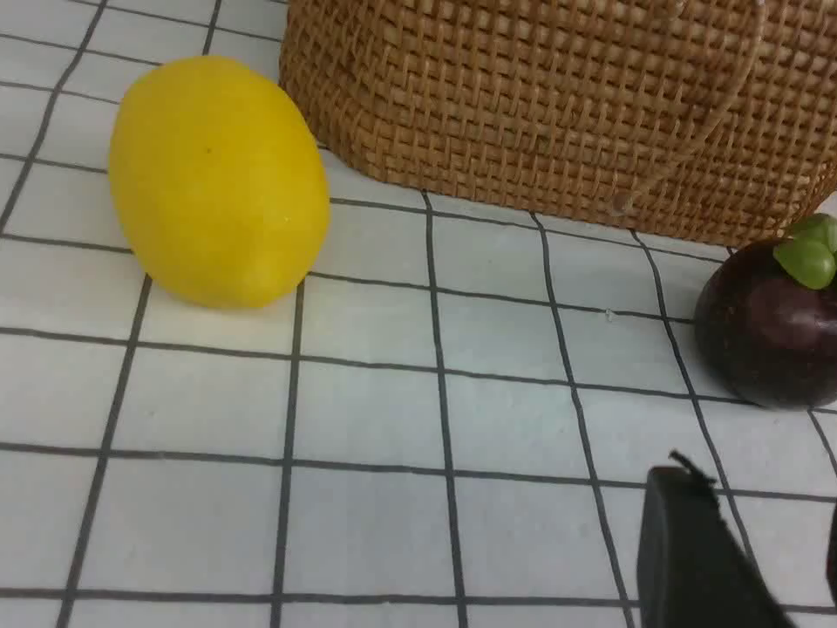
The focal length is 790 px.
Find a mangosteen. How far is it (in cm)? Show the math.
Location: (785, 308)
Edge pixels: (764, 241), (836, 398)
Span in pixels = √((836 - 764)² + (398 - 241)²) = 173 px
Real span ≈ 6.2 cm
Distance = focal length · real span / span in pixels = 790 · 6.2 / 173 = 28.3 cm
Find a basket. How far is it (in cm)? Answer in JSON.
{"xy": [677, 119], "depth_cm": 30.0}
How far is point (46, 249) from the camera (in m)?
0.26
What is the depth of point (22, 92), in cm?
31.3
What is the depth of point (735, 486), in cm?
27.3
